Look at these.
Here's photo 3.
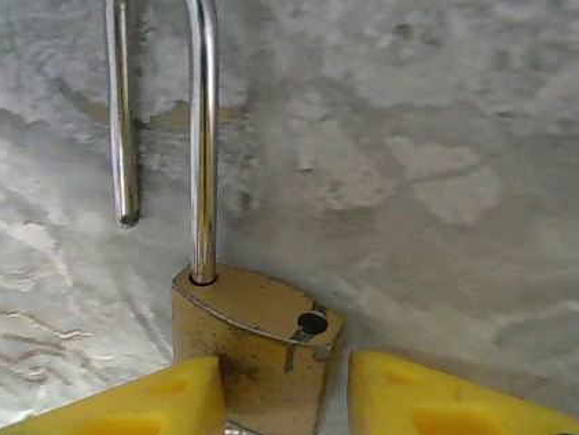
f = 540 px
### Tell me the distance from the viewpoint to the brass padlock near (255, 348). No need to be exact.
90 millimeters

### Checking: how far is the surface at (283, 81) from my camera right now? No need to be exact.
81 millimeters

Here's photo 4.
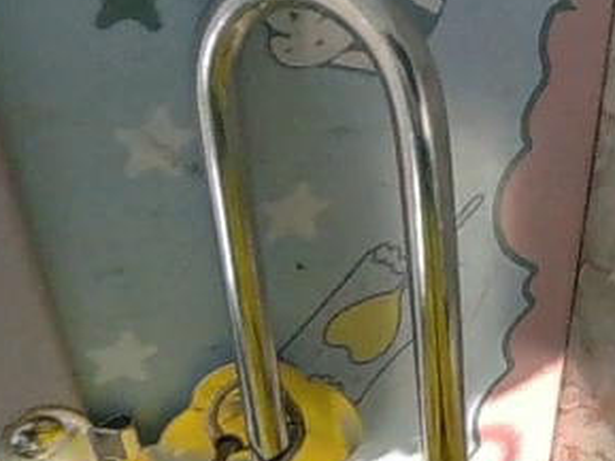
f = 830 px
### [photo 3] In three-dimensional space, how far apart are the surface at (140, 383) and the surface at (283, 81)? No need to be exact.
50 millimeters

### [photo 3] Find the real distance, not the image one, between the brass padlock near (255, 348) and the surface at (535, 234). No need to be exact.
47 millimeters

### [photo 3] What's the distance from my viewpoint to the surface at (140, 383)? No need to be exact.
81 millimeters

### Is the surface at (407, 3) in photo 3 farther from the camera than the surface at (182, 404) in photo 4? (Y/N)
N

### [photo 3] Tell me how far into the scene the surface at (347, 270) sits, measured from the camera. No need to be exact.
91 millimeters

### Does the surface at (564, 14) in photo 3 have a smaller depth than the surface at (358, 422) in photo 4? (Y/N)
Y

